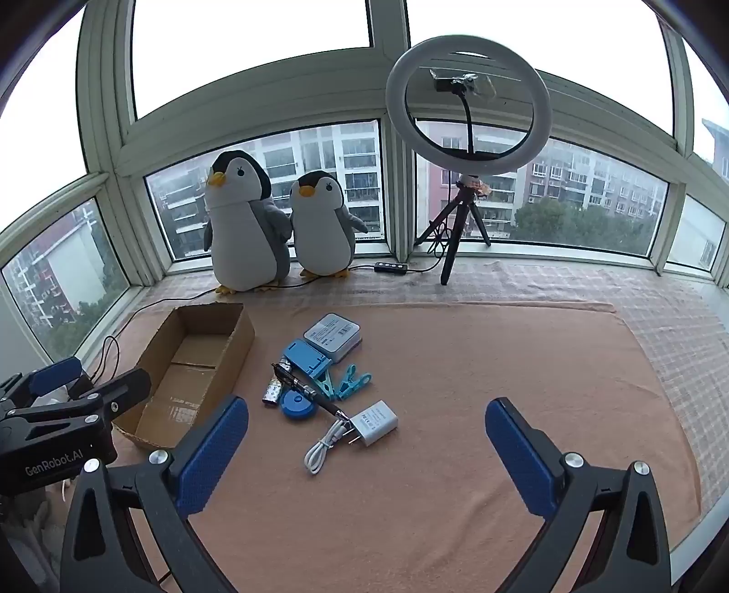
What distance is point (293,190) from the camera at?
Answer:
About 48.0 centimetres.
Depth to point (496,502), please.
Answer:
About 23.4 centimetres.
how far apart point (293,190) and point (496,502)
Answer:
About 57.5 centimetres.
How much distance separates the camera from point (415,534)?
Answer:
About 22.2 centimetres.
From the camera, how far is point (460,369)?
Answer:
About 38.3 centimetres.
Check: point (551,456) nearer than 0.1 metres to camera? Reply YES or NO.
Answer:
YES.
